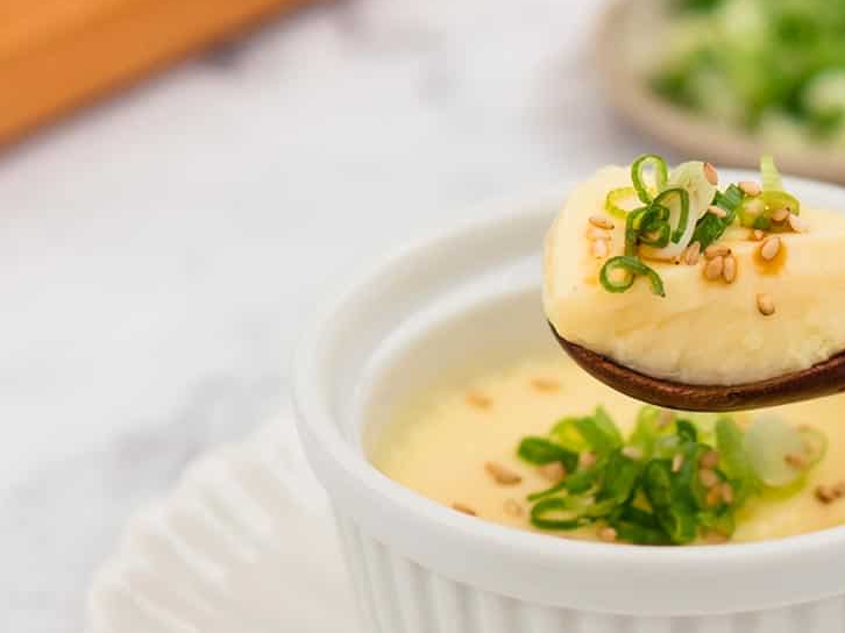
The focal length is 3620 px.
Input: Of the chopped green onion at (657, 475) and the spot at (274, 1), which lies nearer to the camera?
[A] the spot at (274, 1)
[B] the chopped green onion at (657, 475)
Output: [B]
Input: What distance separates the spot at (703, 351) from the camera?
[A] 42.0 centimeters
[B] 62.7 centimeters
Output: [A]
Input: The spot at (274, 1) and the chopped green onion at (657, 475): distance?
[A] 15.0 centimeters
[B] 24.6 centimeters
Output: [B]
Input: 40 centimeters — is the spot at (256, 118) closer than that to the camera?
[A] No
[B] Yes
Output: [A]
